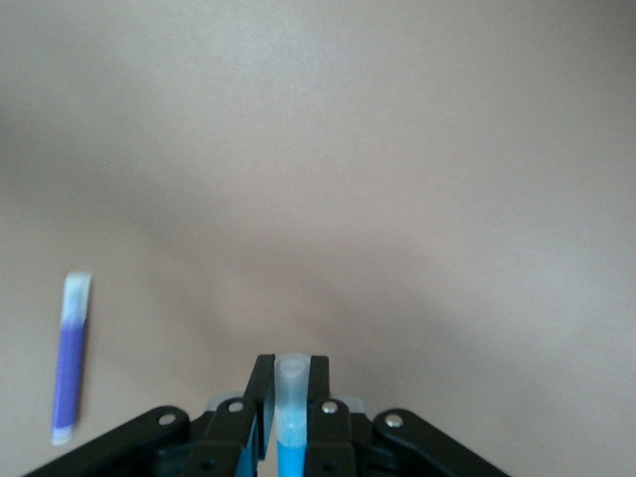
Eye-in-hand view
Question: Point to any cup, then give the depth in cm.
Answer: The camera can't see the cup from here.

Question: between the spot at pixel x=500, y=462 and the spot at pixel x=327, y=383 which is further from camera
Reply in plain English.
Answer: The spot at pixel x=500, y=462 sits farther back.

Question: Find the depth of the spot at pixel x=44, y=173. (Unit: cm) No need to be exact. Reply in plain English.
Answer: Around 28 cm.

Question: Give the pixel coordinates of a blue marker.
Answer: x=289, y=450

